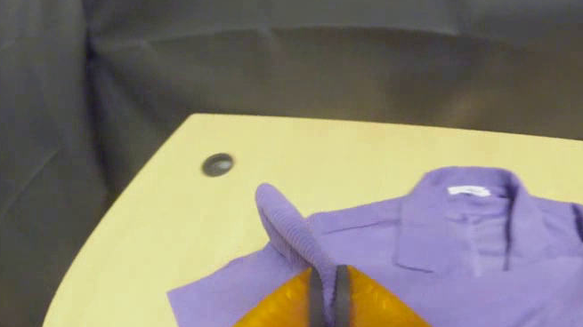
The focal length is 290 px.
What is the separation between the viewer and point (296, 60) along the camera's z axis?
16.53 inches

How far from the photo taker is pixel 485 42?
29.3 cm

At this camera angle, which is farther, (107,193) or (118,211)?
(107,193)

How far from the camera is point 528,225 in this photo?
200mm

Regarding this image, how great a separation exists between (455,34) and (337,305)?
390mm

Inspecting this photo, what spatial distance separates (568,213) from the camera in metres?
0.193

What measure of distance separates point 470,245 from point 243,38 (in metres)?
0.449

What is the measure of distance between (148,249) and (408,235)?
279 mm

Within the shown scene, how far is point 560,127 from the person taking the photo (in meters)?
0.318

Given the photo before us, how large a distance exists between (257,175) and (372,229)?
16.5cm

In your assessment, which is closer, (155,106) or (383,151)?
(383,151)

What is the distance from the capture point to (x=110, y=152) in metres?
0.802

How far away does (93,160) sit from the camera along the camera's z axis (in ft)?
2.457

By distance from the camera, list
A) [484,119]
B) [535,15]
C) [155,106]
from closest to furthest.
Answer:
[535,15], [484,119], [155,106]

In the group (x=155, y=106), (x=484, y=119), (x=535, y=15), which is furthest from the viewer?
(x=155, y=106)

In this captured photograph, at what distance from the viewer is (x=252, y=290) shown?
20.5cm

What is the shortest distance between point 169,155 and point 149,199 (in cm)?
10.3

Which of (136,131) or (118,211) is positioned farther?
(136,131)

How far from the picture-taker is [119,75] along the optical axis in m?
0.566

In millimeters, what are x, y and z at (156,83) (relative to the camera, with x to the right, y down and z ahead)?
(-301, -191, 552)

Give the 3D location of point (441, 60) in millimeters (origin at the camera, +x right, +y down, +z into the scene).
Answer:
(211, -167, 339)

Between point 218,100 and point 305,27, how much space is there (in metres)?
0.241

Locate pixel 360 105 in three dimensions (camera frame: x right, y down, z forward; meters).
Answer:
(0.110, -0.106, 0.438)
